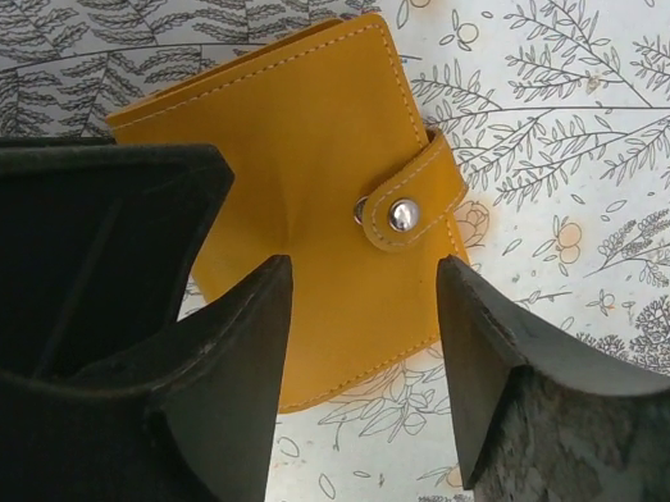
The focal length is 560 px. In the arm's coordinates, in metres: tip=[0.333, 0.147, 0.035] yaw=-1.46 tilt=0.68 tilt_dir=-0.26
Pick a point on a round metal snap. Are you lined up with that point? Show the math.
Round metal snap: at (404, 214)
Spot straight below the gripper: (350, 251)
Gap right in the picture ≈ 0.014 m
Gap up in the picture ≈ 0.011 m
Picture right, in the arm's axes = (cos(yaw), sin(yaw)) = (cos(-1.46), sin(-1.46)) = (0.111, -0.994)
Picture up, in the arm's axes = (-sin(yaw), cos(yaw)) = (0.994, 0.111)
Move = gap right × picture right + gap up × picture up = 0.014 × (0.111, -0.994) + 0.011 × (0.994, 0.111) = (0.012, -0.013) m
New position = tip + move = (0.333, 0.147) + (0.012, -0.013) = (0.345, 0.134) m
Distance to move = √(0.012² + (-0.013)²) = 0.018 m
Lined up (within 0.02 m)? 0.018 < 0.02, so yes
